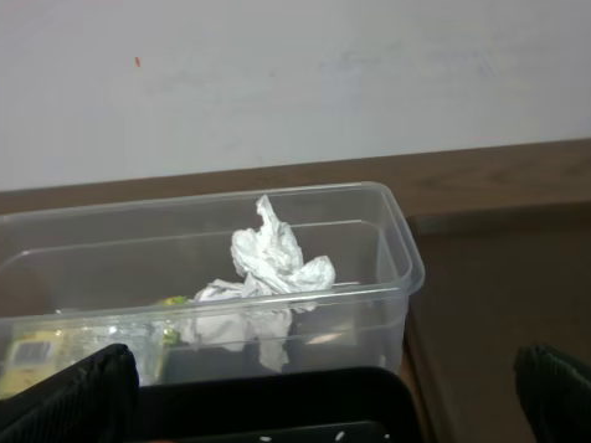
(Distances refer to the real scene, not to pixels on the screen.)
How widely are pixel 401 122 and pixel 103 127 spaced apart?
0.434m

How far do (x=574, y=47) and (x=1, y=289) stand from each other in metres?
0.716

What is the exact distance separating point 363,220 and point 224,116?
1.117 ft

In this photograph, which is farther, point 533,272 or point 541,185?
point 541,185

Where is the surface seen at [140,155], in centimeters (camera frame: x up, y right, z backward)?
(9.8, -23.0, -62.1)

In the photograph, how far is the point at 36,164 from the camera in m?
0.630

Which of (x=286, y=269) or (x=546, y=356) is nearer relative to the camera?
(x=546, y=356)

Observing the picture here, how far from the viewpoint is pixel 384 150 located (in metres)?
0.613

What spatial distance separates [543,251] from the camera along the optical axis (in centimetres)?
36.8

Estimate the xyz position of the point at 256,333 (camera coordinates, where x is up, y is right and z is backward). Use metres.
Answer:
(-0.063, -0.022, -0.230)

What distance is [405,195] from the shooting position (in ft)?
1.647

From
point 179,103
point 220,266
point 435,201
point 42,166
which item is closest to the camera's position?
point 220,266

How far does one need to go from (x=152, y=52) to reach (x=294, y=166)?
24.7cm

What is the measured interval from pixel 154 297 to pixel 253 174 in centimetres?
28.6

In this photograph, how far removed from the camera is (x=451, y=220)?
41.9 centimetres

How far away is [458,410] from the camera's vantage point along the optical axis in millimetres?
248

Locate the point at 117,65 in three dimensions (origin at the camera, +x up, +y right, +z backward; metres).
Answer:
(0.210, -0.238, -0.558)

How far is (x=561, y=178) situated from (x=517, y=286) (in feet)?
0.817

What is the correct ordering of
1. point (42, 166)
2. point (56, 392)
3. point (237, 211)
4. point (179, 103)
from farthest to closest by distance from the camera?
point (42, 166) → point (179, 103) → point (237, 211) → point (56, 392)

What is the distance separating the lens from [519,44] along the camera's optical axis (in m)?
0.533

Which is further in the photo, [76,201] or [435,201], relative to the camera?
[76,201]

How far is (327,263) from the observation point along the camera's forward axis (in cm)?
30.1

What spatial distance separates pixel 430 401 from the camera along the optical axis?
251mm
